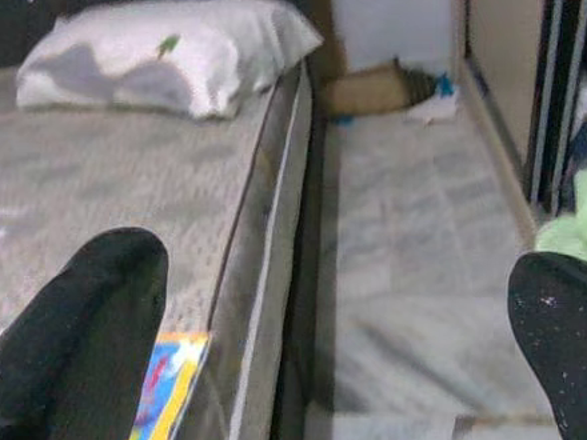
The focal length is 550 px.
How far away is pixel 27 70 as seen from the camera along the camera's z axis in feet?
4.096

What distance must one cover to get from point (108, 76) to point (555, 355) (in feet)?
3.757

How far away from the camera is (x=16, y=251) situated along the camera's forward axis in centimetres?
80.7

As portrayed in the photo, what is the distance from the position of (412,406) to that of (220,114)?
2.051ft

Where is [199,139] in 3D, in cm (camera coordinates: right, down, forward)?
(-16.8, -14.3, 98.5)

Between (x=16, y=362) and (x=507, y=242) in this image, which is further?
(x=507, y=242)

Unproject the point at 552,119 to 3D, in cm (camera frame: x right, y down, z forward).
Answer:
(49.9, -19.4, 104.5)

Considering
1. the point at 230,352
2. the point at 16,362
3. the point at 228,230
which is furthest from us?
the point at 228,230

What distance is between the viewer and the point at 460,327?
1056 mm

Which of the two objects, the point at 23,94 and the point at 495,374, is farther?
the point at 23,94

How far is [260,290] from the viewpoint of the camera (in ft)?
2.443

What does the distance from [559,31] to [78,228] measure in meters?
0.869

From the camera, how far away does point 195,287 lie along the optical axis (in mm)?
665

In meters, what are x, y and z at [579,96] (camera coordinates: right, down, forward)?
(0.528, -0.228, 1.001)

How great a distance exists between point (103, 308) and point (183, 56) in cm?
101.7

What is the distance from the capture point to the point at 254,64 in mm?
1067

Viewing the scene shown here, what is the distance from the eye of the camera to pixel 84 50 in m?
1.138

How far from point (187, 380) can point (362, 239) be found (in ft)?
2.815

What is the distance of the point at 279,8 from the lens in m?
1.153

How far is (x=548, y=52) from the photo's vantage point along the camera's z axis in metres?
0.988

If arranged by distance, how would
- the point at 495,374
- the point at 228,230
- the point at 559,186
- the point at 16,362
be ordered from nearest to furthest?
1. the point at 16,362
2. the point at 228,230
3. the point at 495,374
4. the point at 559,186

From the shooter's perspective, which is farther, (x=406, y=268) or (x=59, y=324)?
(x=406, y=268)
